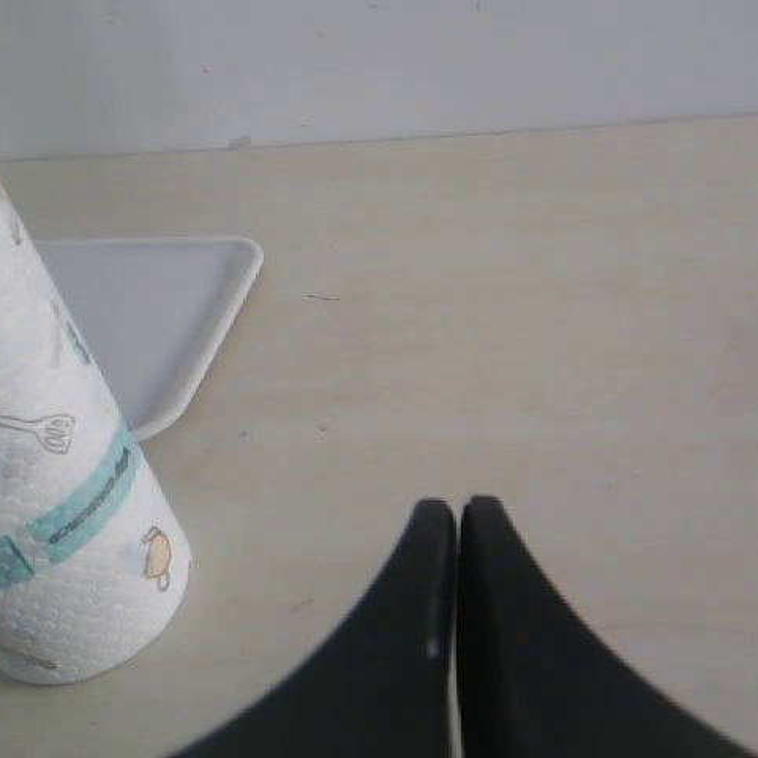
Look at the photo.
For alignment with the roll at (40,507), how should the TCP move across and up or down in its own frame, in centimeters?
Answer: To center the roll at (40,507) on the tool axis, the gripper moves 12.8cm to the left and 5.9cm down.
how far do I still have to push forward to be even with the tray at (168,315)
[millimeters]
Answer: 341mm from the fingertips.
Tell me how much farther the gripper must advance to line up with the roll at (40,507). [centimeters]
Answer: Around 10.9cm forward.
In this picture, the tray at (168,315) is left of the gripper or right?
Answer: I'd say left.
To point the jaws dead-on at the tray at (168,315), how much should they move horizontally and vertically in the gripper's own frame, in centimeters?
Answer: The gripper should go 17.1cm to the left and 7.3cm down.
